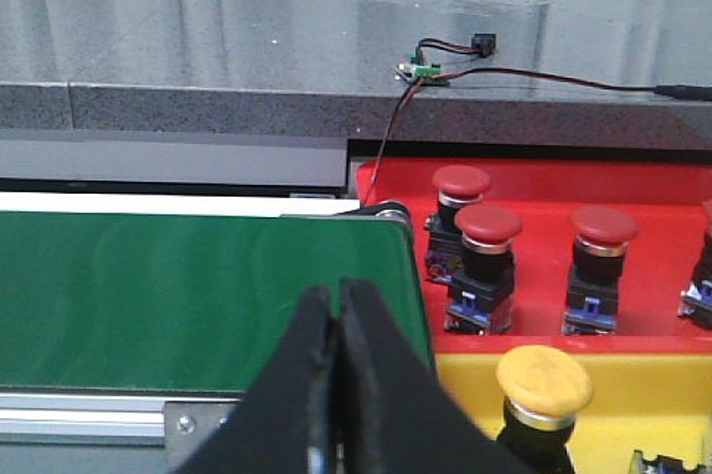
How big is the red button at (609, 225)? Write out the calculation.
True span ≈ 3.5 cm
Edges: (574, 225), (637, 225)
Span in pixels = 637 - 574 = 63 px
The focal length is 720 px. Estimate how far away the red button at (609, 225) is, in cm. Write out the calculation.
Depth = focal length * true span / span in pixels = 720 * 3.5 / 63 = 40.0 cm
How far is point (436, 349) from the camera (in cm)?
38.0
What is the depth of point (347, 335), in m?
0.094
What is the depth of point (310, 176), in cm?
61.5
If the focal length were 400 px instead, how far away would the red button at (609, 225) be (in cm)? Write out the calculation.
Depth = focal length * true span / span in pixels = 400 * 3.5 / 63 = 22.2 cm
